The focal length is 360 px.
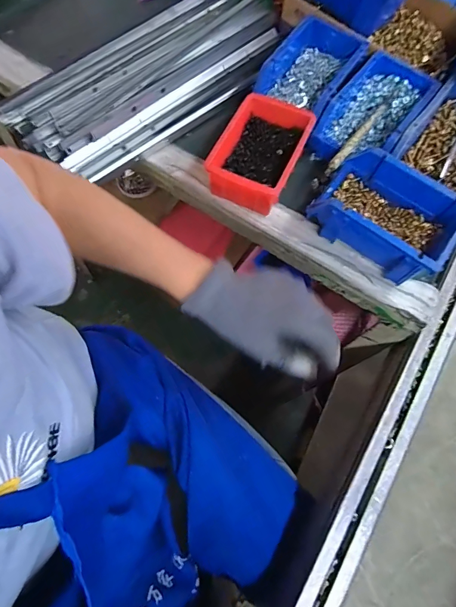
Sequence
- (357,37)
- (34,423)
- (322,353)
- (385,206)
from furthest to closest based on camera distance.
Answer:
(357,37) > (385,206) > (322,353) > (34,423)

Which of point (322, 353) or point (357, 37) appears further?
point (357, 37)

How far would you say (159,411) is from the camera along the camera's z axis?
42.1 centimetres

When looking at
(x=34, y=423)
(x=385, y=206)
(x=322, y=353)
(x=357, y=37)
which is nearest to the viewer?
(x=34, y=423)

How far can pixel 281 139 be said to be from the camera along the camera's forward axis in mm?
494

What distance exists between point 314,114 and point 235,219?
6.73 inches

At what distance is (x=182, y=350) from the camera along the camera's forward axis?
42.13 inches

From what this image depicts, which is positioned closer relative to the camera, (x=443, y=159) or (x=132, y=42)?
(x=443, y=159)

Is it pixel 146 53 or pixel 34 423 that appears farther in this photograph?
pixel 146 53

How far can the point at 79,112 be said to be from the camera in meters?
0.473

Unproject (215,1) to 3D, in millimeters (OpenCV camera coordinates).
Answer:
(-20, -488, 586)

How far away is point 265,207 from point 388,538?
395 millimetres

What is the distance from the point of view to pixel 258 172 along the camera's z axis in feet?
1.547

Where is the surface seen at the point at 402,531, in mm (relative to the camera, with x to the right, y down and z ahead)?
(184, 241, 382)

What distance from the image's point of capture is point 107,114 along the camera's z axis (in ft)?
1.531

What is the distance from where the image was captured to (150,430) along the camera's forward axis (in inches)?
15.99

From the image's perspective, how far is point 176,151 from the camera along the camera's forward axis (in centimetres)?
50.3

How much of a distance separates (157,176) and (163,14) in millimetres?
301

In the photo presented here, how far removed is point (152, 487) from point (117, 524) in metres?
0.047

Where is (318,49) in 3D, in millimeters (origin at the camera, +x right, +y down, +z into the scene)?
(135, -381, 543)

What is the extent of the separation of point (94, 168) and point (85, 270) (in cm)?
78.0

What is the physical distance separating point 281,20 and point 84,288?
96.8cm

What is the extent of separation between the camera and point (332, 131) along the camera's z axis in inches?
19.47
